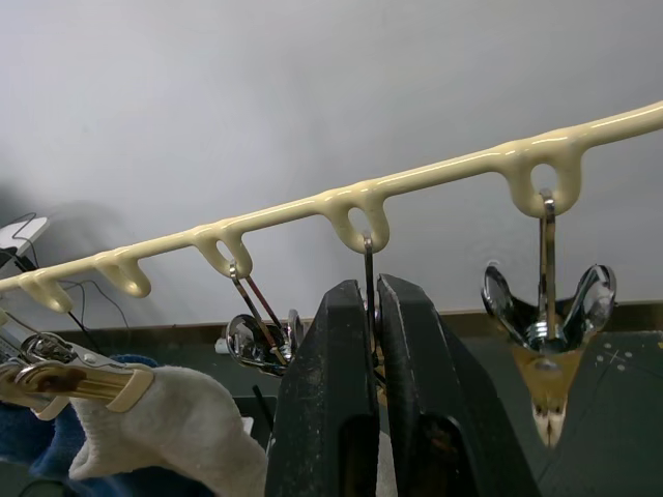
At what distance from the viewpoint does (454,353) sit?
71mm

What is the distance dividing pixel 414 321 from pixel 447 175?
0.042 meters

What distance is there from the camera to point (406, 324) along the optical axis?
76 millimetres

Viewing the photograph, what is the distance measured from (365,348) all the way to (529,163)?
6.4cm

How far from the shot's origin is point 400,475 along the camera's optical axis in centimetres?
6.7

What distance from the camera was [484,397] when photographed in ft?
0.211

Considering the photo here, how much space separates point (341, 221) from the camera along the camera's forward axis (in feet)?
0.398

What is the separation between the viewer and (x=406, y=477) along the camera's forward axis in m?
0.065

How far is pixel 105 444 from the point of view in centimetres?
17.4

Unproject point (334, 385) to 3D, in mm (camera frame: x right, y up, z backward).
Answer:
(0, -22, -64)

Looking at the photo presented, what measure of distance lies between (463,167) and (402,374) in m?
0.054

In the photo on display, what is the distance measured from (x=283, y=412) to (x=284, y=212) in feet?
0.246

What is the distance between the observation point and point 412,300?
85mm

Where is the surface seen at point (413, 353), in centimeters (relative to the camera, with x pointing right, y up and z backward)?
(1.4, -1.8, -6.9)

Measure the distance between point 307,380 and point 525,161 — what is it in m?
0.074

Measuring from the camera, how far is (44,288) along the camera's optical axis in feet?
0.519

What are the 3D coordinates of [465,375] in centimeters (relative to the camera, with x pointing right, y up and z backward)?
(2.2, -2.1, -6.7)

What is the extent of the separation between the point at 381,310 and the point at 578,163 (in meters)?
0.061
